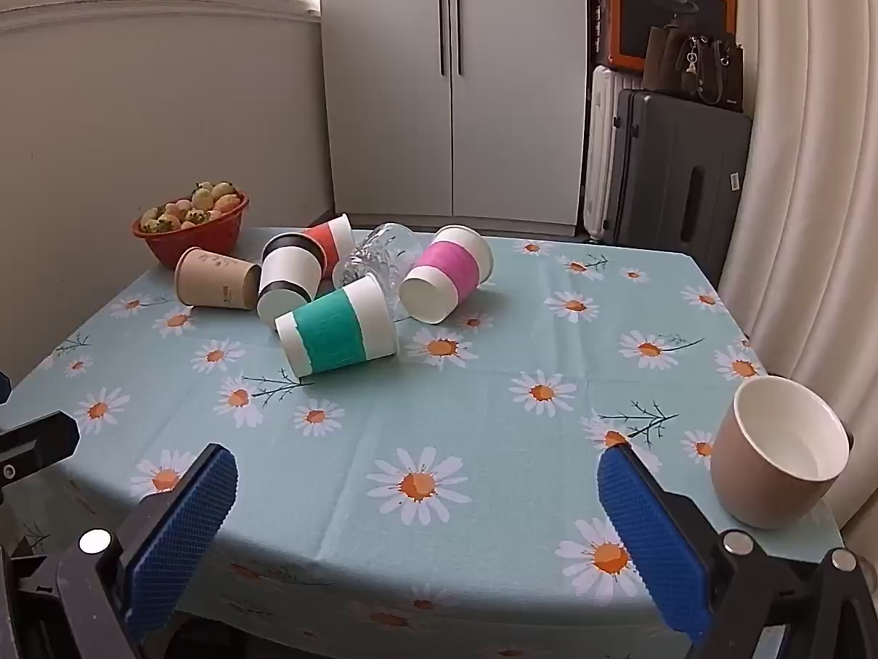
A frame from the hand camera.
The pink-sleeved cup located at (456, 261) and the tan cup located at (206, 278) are 271 mm apart.
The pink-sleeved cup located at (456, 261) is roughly 61 mm across.
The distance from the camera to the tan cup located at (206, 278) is 453 mm.
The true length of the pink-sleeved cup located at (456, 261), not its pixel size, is 110 mm.
